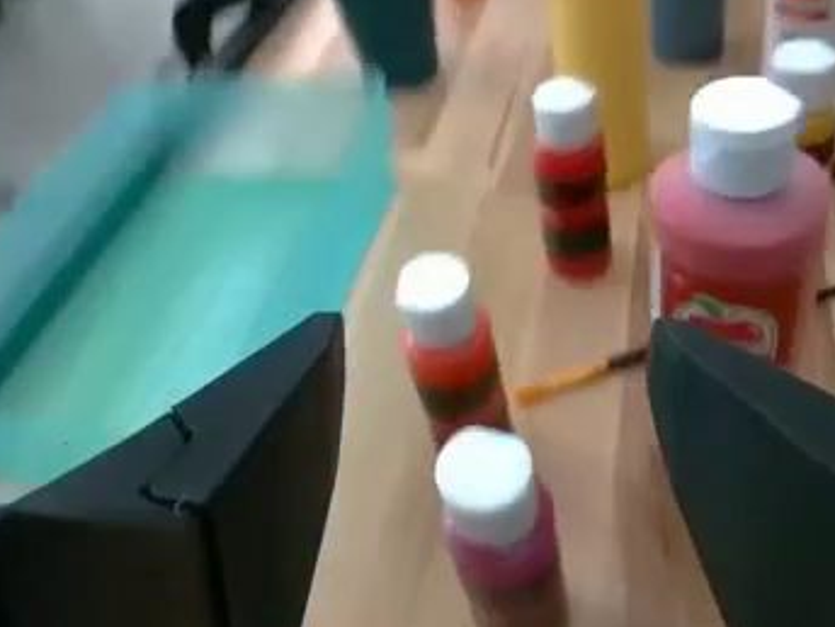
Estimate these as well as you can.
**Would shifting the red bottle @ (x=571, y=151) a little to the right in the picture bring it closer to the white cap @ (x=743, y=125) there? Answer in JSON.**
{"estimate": "yes"}

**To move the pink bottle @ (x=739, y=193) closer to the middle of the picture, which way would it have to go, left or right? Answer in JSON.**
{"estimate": "left"}

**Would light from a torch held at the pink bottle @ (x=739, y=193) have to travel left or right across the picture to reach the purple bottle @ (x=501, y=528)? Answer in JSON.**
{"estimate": "left"}

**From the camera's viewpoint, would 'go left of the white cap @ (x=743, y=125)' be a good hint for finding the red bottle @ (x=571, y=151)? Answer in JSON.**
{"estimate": "yes"}

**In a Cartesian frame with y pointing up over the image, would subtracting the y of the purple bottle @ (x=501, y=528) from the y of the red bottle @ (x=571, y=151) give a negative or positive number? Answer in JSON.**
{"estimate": "positive"}

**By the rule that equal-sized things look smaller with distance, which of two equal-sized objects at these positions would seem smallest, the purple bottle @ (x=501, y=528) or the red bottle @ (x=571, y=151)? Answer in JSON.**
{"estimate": "the red bottle"}

